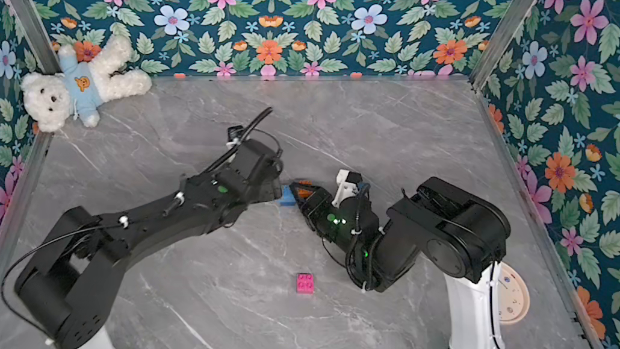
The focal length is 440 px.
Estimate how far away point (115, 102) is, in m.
1.164
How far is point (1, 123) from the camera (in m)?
1.025
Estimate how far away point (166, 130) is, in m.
1.119
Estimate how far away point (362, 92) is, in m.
1.209
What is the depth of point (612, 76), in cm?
82.6
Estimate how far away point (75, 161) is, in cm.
106.2
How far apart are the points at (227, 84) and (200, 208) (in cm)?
65.5
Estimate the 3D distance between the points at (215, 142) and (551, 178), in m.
0.771
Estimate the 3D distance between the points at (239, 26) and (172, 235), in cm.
68.9
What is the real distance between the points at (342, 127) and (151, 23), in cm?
55.1
